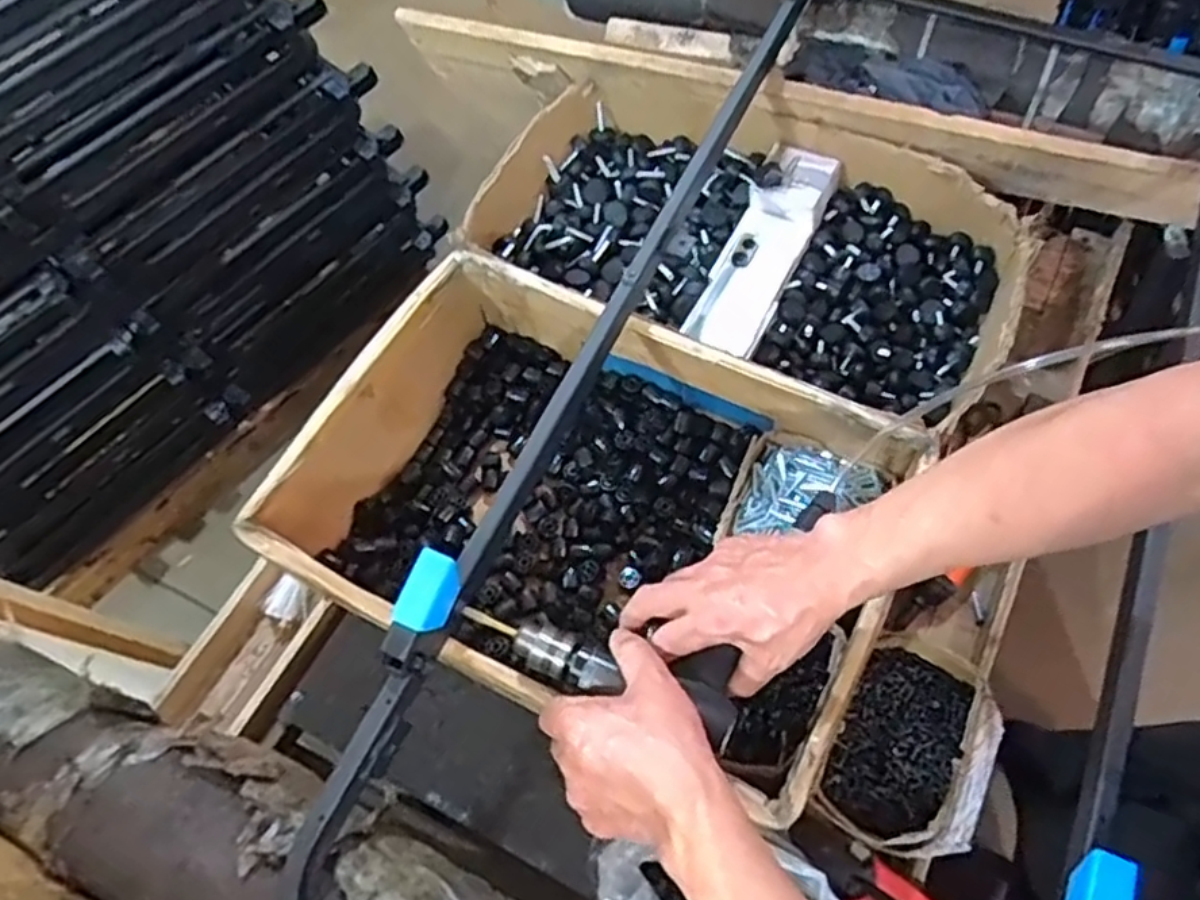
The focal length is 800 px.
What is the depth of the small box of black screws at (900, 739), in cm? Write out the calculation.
Edges: (951, 657), (890, 852)
Actual size ~ 18.2 cm
Size in pixels = sqrt((951 - 890)**2 + (852 - 657)**2) = 204 px
Depth = focal length * actual size / size in pixels = 800 * 18.2 / 204 = 71.4 cm
